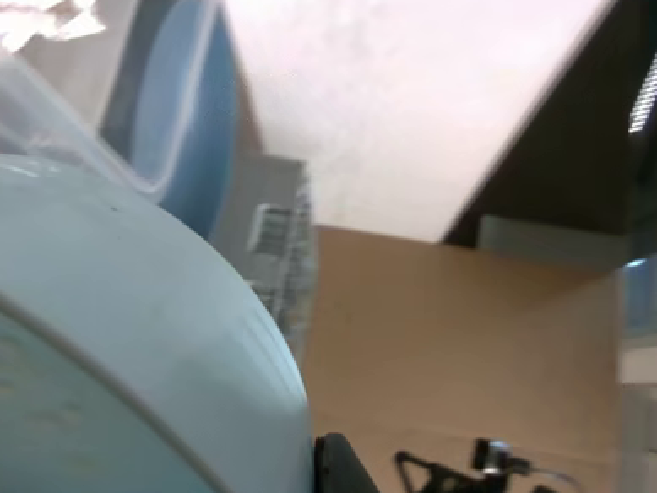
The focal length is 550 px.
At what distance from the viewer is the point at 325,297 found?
1234 mm

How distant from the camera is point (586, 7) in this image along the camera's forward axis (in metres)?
0.51

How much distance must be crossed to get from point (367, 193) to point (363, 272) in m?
0.27

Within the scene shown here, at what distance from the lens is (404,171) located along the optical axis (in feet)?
2.98

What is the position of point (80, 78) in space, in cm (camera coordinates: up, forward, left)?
(7.1, 23.0, 10.6)

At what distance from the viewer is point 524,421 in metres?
1.17

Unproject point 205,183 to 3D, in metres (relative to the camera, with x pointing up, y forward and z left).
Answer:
(0.055, 0.478, 0.109)

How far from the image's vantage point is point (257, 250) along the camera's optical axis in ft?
2.07

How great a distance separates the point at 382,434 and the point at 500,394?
26.8 cm

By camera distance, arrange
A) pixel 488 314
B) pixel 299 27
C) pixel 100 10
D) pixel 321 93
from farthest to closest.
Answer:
pixel 488 314
pixel 321 93
pixel 299 27
pixel 100 10

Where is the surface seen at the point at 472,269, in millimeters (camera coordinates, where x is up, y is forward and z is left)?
(-52, 1252, -321)

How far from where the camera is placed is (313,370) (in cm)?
119.4

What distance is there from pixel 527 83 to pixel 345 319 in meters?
0.71

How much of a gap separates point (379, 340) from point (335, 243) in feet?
0.79

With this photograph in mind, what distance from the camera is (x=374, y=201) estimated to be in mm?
1078

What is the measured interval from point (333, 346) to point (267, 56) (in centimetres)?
71.5

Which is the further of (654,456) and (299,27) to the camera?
(654,456)

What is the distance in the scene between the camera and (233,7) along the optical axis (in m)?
0.58

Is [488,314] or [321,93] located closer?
[321,93]

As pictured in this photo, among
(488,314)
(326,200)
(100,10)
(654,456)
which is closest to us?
(100,10)

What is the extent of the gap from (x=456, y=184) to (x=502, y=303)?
0.42m

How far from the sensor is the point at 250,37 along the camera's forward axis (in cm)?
62.4
